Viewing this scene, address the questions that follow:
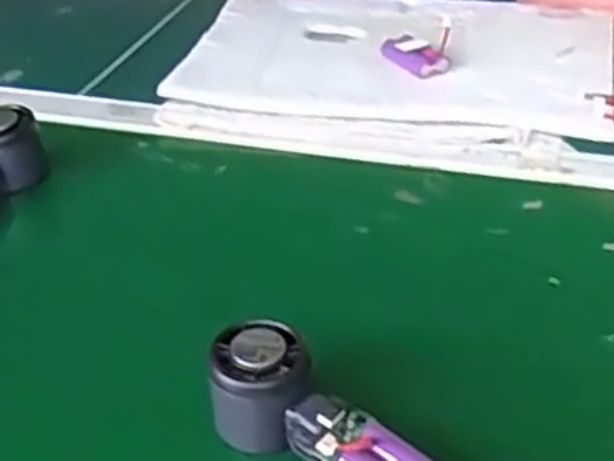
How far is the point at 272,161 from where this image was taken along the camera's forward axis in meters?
0.77

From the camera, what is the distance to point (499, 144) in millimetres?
769

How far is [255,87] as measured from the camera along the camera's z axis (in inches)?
34.20

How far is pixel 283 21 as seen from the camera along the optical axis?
38.01 inches

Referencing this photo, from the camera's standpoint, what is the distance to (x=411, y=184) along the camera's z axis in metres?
0.74

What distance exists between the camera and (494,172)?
75.0cm

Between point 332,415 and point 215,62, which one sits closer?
point 332,415

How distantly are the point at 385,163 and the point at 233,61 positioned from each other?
21.9 cm

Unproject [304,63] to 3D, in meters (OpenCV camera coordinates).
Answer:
(-0.003, -0.162, 0.901)

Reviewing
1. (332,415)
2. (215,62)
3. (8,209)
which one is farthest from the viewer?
(215,62)

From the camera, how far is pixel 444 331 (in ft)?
2.08

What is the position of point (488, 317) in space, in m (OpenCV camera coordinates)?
(0.121, 0.058, 0.641)

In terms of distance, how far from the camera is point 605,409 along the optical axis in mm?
597

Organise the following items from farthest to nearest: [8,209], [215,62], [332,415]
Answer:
[215,62] > [8,209] > [332,415]

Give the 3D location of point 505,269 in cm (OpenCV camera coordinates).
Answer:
(13.7, 2.6, 66.6)

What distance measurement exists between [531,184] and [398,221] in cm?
11.5

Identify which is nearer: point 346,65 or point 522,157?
point 522,157

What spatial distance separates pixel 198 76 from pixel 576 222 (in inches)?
14.68

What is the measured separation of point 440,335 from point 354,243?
9.3cm

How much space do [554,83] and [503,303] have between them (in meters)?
0.28

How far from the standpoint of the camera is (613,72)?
0.87m

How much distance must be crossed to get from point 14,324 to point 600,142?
0.54 meters

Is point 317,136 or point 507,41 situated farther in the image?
point 507,41
